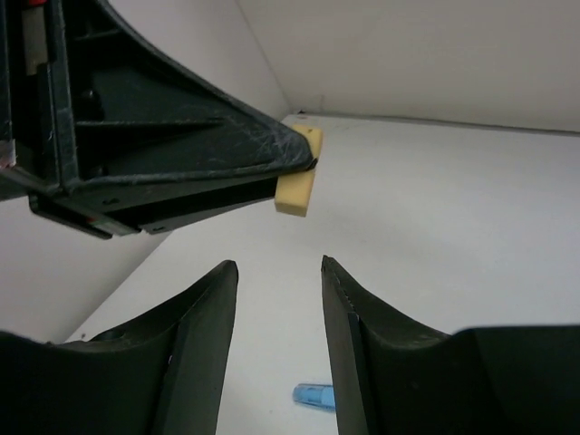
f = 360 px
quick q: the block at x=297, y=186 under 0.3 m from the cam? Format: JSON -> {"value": true}
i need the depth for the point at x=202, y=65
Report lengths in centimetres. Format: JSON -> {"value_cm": 74.2}
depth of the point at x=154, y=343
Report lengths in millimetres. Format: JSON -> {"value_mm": 67}
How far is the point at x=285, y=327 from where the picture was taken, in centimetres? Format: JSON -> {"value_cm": 48.0}
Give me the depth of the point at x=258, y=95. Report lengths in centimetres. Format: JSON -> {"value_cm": 85.8}
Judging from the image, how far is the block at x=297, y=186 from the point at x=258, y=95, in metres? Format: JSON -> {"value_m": 0.779}
